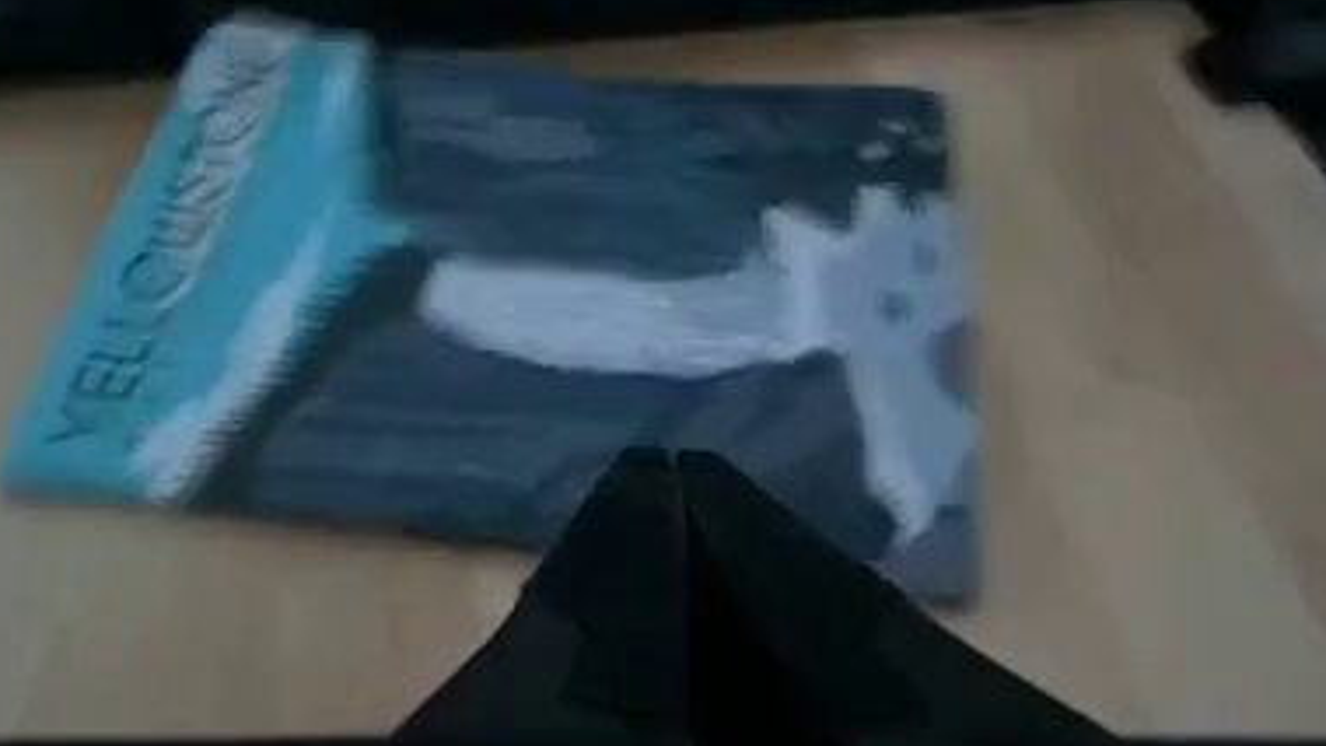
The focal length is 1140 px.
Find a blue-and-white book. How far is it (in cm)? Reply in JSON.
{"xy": [474, 271], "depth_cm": 28.5}
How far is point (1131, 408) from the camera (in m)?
0.260
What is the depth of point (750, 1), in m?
0.348
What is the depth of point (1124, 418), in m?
0.259
